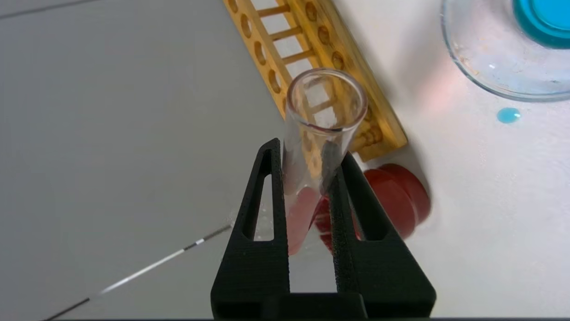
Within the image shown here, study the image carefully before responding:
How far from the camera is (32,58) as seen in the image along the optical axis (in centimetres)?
39.5

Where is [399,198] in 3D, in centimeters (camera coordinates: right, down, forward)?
(10.5, 3.4, 27.3)

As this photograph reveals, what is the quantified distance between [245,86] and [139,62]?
16.2 cm

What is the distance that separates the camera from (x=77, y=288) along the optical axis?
1.176ft

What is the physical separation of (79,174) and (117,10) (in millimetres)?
256

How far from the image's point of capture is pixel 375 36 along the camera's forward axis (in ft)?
0.859

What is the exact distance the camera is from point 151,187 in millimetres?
407

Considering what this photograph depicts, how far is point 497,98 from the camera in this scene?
0.198 m

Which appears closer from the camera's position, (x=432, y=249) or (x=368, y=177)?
(x=368, y=177)

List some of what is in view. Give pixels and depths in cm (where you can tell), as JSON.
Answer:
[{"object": "glass tube", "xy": [296, 133]}, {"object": "blue drop", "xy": [508, 115], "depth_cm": 19.6}]

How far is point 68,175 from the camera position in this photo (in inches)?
14.94

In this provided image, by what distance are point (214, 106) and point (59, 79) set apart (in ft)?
0.697

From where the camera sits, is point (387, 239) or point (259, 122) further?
point (259, 122)

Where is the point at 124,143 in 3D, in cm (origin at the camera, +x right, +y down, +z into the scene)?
(-22.5, -2.3, 40.9)

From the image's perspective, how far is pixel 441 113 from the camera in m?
0.237

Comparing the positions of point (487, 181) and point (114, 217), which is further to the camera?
point (114, 217)

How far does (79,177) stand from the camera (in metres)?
0.383

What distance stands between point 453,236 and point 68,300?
440 millimetres
